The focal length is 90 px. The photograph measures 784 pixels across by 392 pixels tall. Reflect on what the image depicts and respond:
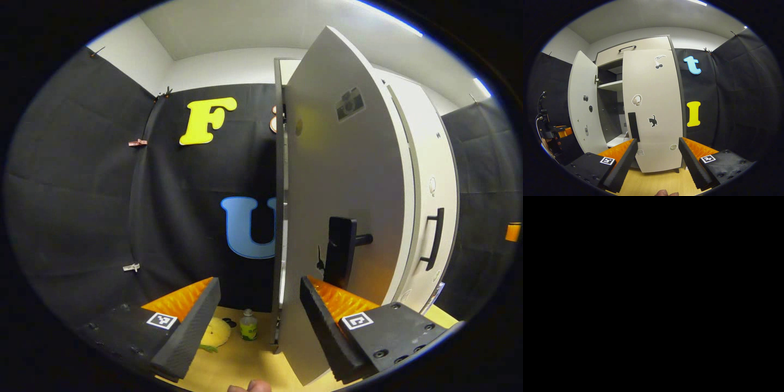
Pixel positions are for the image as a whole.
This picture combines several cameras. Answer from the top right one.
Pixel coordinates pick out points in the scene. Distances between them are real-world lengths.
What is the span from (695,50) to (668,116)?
3.882ft

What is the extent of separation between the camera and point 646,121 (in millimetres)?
384

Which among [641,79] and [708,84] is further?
[708,84]

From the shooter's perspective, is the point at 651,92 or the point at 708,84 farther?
the point at 708,84

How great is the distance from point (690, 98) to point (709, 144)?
83.1 centimetres

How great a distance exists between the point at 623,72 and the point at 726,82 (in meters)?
1.065

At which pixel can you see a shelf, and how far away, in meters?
(612, 85), 0.501 meters

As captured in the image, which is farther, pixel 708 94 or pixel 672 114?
pixel 708 94

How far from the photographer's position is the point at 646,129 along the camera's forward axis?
1.252ft

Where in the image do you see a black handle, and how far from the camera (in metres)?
[633, 126], 0.364 metres

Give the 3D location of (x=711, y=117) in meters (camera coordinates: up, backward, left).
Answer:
(-0.280, -0.905, -0.738)

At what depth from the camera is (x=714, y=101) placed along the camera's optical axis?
912mm

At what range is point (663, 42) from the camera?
431mm

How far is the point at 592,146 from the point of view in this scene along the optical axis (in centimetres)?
32.2

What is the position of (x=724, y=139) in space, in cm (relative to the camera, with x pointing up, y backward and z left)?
(-58.2, -69.9, -88.1)

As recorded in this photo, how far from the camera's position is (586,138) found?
30.4cm

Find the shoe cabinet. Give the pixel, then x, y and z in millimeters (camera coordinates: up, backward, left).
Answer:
[633,45], at (377, -446, 126)

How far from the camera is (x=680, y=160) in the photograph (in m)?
0.371

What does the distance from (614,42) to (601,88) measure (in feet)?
3.667

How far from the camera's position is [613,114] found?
0.662m
